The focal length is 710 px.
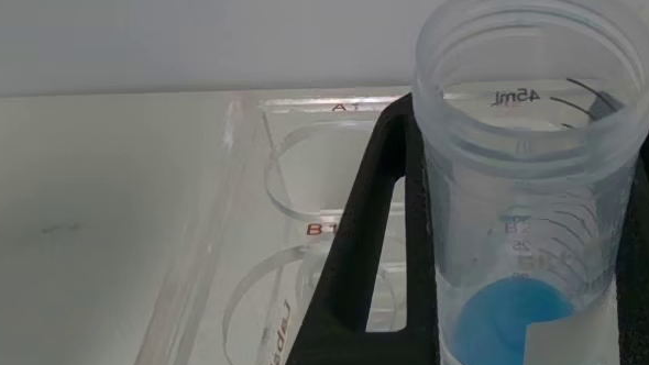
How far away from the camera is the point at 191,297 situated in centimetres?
25.7

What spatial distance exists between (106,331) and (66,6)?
0.417 feet

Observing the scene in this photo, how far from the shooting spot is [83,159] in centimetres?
30.7

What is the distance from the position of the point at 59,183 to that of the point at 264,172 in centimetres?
8.2

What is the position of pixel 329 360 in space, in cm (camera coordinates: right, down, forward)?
(0.1, 1.9, 7.9)

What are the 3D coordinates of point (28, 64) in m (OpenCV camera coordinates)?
(-0.120, -0.050, 0.318)

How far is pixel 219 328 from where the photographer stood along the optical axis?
0.806 ft

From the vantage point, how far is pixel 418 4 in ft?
0.867

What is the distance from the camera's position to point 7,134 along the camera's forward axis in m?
0.319

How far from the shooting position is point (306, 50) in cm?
28.8

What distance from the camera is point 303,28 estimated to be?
0.919 feet

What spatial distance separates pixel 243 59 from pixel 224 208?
6.4cm

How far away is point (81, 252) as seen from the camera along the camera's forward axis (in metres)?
0.278

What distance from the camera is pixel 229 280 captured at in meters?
0.258

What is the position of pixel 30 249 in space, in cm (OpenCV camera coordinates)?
(-10.3, 2.3, 28.0)
